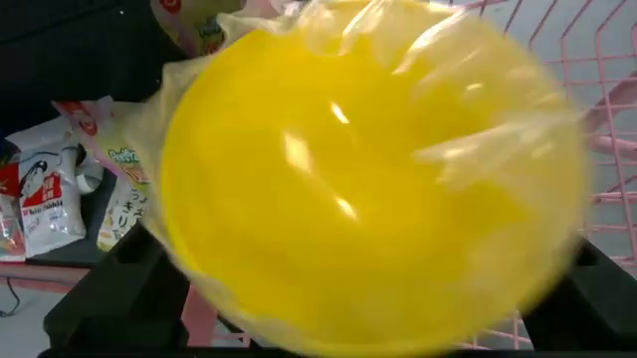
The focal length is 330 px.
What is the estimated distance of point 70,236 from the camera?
1.678 ft

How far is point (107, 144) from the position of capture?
1.020ft

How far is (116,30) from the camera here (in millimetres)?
428

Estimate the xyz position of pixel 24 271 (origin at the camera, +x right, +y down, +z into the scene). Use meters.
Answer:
(-0.502, 0.159, 0.566)

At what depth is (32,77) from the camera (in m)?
0.544

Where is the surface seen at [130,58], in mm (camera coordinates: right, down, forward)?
(-269, -179, 476)

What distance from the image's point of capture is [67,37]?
451 mm

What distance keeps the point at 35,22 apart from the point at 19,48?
85mm

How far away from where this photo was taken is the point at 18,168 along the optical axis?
56.7cm

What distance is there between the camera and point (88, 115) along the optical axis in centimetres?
30.5

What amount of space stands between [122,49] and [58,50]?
10.5 centimetres

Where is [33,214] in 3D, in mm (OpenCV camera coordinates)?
(-460, 56, 534)

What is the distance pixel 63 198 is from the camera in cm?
51.4

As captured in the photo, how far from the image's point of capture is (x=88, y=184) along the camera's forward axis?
1.719 ft
